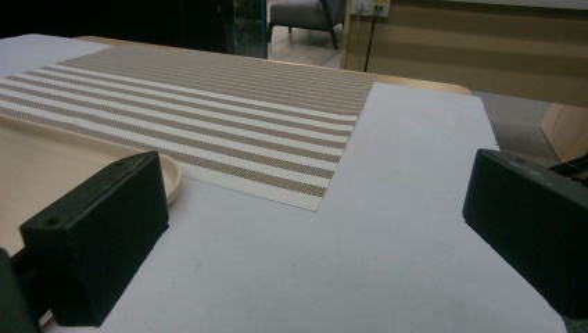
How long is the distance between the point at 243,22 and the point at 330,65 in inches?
50.10

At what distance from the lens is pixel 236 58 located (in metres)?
0.489

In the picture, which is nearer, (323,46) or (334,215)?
(334,215)

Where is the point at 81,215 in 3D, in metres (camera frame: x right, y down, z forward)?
(-0.041, 0.010, 0.058)

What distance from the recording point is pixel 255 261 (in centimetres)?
16.8

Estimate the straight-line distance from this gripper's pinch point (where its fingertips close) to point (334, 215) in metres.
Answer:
0.092

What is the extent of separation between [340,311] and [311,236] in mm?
49

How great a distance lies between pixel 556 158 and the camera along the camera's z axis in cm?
163.2

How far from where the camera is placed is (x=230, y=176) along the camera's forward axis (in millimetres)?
231

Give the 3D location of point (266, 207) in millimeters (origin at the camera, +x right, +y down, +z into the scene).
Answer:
(-18, 28, 205)

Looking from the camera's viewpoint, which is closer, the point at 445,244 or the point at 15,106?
the point at 445,244

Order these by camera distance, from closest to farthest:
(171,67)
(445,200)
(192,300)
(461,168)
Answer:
1. (192,300)
2. (445,200)
3. (461,168)
4. (171,67)

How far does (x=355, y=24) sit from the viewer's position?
1442mm

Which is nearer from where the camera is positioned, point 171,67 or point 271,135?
point 271,135

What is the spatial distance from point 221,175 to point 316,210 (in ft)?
0.265

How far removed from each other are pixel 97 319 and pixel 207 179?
0.170 meters

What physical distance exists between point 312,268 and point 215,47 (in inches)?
63.33

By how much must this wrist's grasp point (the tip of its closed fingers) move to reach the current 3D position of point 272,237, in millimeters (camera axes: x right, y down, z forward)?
(-22, 37, 71)

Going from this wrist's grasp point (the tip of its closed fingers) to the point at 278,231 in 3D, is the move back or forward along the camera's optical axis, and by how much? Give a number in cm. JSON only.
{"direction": "forward", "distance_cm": 7.5}

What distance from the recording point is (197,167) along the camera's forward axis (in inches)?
9.53

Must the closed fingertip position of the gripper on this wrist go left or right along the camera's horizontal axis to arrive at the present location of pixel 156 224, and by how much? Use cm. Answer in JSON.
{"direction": "left", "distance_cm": 4.7}

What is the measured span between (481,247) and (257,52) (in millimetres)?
2141

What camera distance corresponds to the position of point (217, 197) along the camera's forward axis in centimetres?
21.3

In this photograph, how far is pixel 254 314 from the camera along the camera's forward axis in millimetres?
143

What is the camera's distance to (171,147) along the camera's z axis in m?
0.263

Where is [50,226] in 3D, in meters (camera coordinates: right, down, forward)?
(-0.045, 0.011, 0.055)

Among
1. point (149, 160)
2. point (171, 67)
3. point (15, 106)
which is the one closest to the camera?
point (149, 160)
